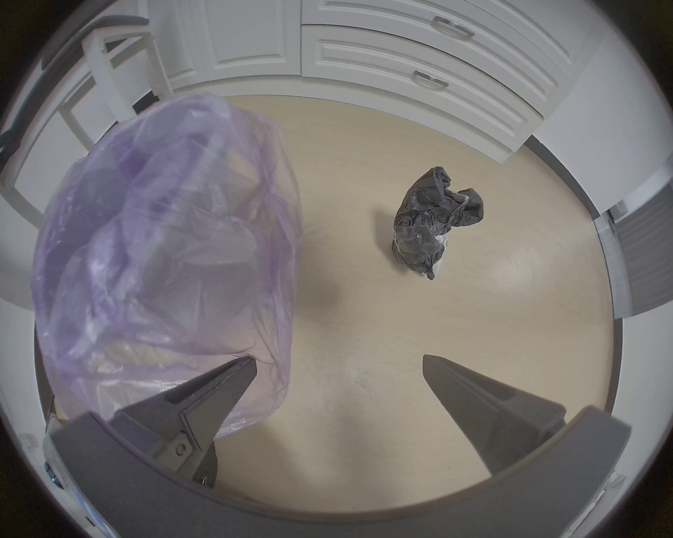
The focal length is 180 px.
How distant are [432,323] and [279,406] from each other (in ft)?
0.95

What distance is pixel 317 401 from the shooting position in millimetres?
239

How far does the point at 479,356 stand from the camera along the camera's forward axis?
0.28 meters

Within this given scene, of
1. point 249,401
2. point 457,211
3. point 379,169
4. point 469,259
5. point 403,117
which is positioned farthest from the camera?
point 403,117

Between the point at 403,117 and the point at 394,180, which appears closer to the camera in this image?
the point at 394,180

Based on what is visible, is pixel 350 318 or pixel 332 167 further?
pixel 332 167

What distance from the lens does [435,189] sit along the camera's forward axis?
0.18 meters

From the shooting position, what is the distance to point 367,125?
0.46 metres

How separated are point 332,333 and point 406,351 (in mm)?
127

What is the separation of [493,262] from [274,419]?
1.783ft

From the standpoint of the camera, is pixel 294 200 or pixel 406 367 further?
pixel 294 200

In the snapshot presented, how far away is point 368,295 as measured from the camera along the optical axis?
300mm

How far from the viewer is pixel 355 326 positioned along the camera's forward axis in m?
0.28

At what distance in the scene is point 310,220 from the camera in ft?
1.10

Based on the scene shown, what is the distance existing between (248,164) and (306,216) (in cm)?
20.2

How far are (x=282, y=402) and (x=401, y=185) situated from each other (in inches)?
19.06

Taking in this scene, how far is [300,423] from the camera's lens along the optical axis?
22.6cm

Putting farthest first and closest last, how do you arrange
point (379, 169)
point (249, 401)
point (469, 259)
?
1. point (379, 169)
2. point (469, 259)
3. point (249, 401)

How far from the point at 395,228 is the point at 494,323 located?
308 mm

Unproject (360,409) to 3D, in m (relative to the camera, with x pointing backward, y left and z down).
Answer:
(-0.240, -0.037, 0.219)

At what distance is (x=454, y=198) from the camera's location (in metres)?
0.18

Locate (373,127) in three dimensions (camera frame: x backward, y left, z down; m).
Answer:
(-0.460, -0.112, -0.431)

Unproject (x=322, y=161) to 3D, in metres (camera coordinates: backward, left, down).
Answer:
(-0.389, 0.033, -0.254)
